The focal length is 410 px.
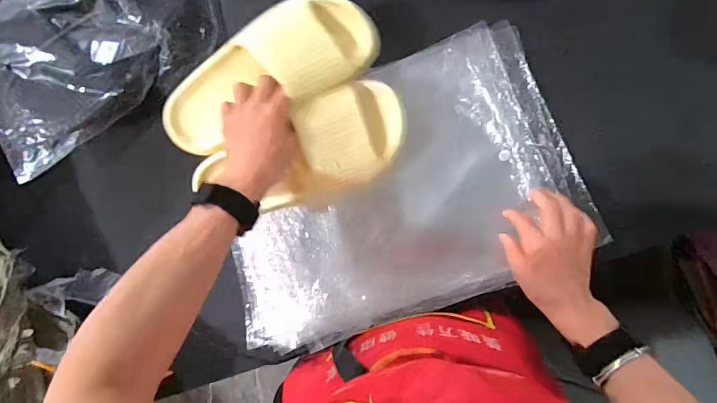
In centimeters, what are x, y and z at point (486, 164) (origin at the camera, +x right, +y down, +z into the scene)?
(16.1, -4.6, 51.2)

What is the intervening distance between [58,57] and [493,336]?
1.968 feet

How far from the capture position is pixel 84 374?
26.1cm

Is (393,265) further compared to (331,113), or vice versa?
(393,265)

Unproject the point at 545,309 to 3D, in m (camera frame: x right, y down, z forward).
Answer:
(0.190, 0.110, 0.413)

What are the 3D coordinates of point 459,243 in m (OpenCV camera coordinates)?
(0.127, 0.052, 0.511)

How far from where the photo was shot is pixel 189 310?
1.089ft

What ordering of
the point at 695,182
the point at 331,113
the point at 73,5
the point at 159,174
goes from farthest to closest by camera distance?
the point at 695,182
the point at 159,174
the point at 73,5
the point at 331,113

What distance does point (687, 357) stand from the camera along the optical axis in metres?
0.748

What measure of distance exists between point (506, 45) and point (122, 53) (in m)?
0.473

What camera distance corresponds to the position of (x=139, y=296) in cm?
30.0

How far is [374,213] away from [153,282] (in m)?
0.290

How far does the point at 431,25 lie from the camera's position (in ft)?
1.941

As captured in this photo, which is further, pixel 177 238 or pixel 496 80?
pixel 496 80

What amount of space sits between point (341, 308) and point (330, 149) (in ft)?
0.694

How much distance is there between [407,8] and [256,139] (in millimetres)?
340

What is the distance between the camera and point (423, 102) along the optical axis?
0.525m

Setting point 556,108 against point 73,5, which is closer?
point 73,5

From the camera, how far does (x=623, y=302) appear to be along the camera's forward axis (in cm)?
82.0

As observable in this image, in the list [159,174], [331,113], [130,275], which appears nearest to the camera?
[130,275]

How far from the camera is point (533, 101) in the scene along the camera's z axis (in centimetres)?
49.8

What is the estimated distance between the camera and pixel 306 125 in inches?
16.41

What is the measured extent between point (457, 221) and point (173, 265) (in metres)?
0.336
